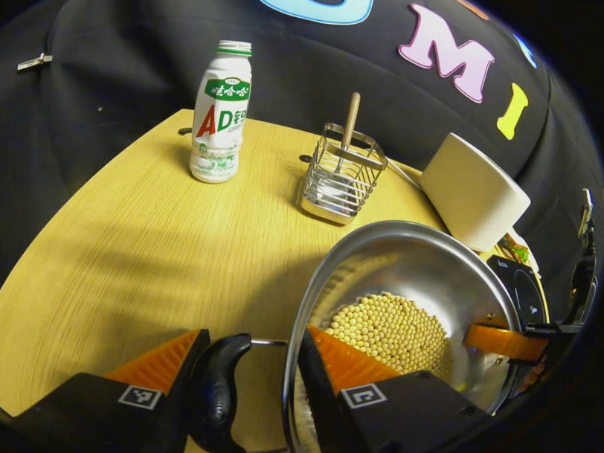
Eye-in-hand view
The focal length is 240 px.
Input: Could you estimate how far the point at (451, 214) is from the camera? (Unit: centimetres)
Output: 39.5
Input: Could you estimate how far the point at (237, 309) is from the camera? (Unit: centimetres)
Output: 17.1
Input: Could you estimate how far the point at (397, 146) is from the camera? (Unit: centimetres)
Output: 68.6
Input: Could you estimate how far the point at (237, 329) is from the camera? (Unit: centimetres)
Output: 15.9
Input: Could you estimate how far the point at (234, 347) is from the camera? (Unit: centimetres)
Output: 11.3
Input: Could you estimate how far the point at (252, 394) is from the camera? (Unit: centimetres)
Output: 12.3
